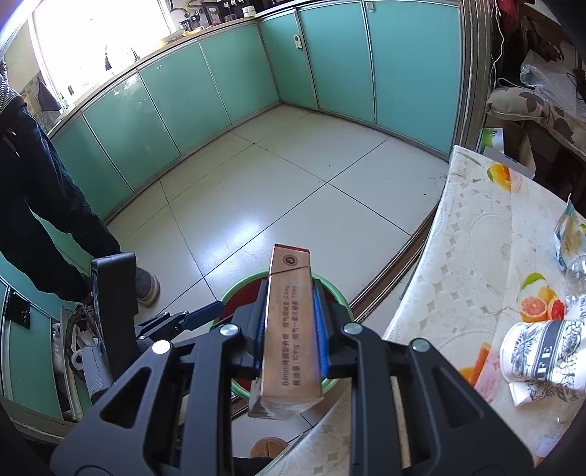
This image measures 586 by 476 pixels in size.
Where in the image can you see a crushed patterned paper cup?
[542,352]

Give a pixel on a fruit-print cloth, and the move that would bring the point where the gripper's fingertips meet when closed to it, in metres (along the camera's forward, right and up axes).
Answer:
(476,234), offset (0.018, 0.160, 0.032)

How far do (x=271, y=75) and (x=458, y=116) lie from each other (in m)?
1.266

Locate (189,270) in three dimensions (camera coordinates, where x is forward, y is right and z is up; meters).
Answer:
(0.771, -0.382, -0.152)

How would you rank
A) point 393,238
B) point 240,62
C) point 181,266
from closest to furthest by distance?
1. point 393,238
2. point 181,266
3. point 240,62

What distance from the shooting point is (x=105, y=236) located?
63.6cm

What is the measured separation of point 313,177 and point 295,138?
37.1 centimetres

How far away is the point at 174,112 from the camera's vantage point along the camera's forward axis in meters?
1.111

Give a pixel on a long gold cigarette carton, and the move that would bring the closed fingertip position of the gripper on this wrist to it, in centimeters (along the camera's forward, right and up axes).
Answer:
(289, 330), offset (-4.2, -0.2, -0.5)

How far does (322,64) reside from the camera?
958 mm

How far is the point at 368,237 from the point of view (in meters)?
0.688

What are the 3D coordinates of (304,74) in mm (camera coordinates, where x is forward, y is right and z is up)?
(1113, 77, 928)

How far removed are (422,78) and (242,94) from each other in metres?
1.145

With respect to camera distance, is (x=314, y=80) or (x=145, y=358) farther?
(x=314, y=80)

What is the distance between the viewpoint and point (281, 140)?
1.173 meters

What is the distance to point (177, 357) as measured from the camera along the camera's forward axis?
66mm

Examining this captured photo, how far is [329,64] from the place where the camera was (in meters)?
0.930

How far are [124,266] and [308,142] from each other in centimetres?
111.1

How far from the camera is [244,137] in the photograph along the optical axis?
1.304 m

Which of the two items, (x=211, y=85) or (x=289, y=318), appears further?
(x=211, y=85)

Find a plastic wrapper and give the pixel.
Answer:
(570, 238)
